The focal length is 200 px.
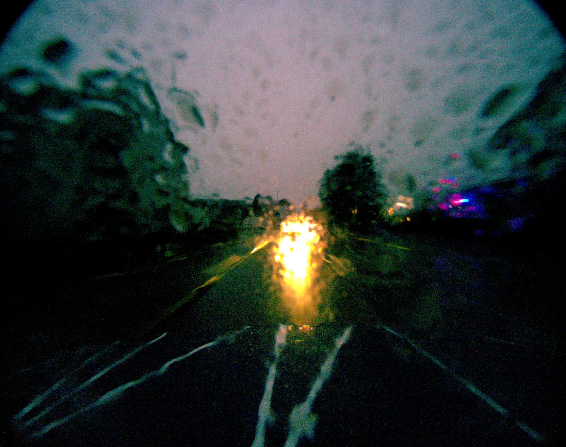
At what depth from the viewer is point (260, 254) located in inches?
431

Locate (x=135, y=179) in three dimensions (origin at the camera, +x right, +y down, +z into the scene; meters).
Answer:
(-9.23, -2.88, 12.36)

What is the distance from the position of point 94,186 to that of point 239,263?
814 centimetres

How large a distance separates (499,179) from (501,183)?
1.02ft

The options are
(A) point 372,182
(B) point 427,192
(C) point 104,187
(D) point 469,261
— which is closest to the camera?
(D) point 469,261

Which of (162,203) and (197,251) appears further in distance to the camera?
(162,203)

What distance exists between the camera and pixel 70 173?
8.52m

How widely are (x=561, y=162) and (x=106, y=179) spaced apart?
25.6 m

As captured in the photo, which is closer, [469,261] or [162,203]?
[469,261]

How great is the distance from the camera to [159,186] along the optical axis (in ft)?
48.4

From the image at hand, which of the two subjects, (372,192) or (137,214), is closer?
(137,214)

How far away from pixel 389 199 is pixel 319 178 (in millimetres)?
17591

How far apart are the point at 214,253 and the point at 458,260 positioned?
37.9 feet

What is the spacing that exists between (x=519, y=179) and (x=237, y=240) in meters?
21.2

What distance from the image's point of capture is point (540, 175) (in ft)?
41.6

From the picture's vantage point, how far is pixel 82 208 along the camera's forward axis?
9.02 metres

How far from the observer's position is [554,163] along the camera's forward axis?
11985 mm

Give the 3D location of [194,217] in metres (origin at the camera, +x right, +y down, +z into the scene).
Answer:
(-11.89, -1.14, 26.21)

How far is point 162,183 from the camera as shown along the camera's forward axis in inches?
629

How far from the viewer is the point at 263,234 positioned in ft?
88.2

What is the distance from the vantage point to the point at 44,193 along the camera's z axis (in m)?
7.63

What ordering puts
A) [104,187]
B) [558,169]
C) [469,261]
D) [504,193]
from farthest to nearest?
[504,193], [558,169], [104,187], [469,261]

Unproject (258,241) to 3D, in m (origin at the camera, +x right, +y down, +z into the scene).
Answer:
(-2.20, 1.37, 17.27)
